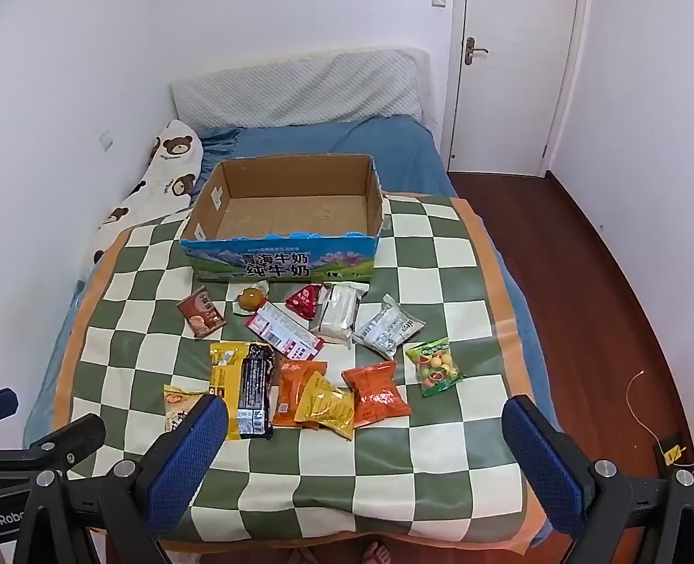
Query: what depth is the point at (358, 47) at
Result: 1.51 m.
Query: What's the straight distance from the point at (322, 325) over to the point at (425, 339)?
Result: 0.15 m.
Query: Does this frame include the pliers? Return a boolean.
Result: False
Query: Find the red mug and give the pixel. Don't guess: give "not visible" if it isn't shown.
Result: not visible
